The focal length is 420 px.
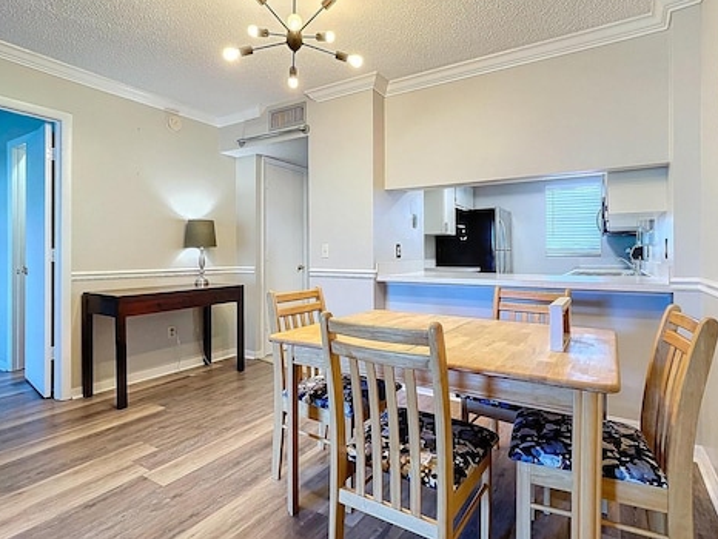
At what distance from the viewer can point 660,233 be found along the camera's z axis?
9.70 ft

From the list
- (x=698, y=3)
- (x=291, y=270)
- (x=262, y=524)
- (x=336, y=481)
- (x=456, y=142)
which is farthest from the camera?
(x=291, y=270)

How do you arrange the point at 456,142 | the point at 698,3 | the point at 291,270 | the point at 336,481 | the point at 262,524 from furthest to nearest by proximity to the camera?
the point at 291,270 > the point at 456,142 > the point at 698,3 > the point at 262,524 > the point at 336,481

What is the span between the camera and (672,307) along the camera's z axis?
1.55 m

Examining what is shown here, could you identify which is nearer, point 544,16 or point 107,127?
point 544,16

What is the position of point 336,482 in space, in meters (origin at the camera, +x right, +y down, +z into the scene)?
(-0.07, 0.71, 1.44)

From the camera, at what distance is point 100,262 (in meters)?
3.47

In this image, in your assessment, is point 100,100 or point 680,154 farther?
point 100,100

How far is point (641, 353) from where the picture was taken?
102 inches

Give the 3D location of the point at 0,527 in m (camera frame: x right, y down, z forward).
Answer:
(-1.48, 1.06, 1.81)

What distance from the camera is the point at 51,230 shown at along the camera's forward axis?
128 inches

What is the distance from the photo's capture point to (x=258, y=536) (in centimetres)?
173

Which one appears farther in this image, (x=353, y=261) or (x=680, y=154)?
(x=353, y=261)

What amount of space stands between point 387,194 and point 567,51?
5.37 feet

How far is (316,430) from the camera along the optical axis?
2.82m

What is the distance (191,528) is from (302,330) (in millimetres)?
908

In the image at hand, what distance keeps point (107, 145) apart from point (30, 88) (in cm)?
61

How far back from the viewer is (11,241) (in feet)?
12.9

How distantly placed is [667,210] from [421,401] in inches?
81.3

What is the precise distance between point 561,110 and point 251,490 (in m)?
2.91

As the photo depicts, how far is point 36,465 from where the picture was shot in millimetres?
2295

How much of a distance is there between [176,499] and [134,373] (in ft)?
6.73

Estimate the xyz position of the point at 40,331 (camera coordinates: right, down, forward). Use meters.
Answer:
(-2.48, 0.48, 3.33)
